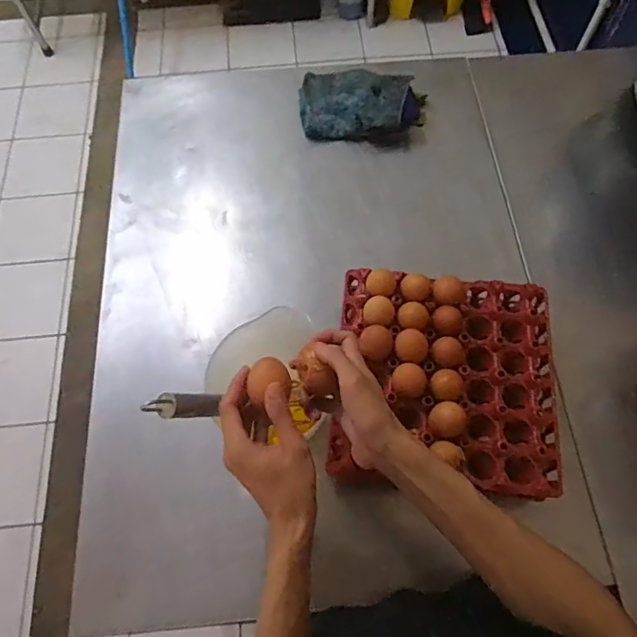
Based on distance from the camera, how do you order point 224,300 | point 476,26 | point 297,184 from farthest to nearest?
point 476,26 → point 297,184 → point 224,300

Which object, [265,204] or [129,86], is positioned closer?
[265,204]

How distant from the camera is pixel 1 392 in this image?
5.444ft

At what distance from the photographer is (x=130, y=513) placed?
2.237 feet

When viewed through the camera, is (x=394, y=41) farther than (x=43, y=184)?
Yes

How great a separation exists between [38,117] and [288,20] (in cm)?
119.5

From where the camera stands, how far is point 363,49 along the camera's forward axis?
7.623 feet

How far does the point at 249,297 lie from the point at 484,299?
36.9 cm

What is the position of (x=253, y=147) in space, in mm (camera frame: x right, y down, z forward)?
(-123, -325, 958)

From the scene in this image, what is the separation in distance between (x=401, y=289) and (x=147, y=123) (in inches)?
23.94

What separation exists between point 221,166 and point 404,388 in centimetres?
54.1

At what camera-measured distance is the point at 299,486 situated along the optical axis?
0.45m

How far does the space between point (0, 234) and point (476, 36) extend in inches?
85.63

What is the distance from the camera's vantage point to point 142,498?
68.5cm

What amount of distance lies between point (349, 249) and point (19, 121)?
6.468 feet

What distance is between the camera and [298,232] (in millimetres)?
888

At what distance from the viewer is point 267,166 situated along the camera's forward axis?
3.081ft

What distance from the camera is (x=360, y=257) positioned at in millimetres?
865

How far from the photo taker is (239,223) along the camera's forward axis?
889 millimetres

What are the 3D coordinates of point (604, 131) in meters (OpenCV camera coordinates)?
(0.576, -0.377, 1.018)

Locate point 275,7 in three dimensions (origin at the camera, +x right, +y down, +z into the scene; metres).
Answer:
(-0.199, -1.433, 2.328)

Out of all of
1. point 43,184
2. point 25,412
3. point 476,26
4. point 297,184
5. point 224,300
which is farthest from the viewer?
point 476,26

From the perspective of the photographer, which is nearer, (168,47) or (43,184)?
(43,184)
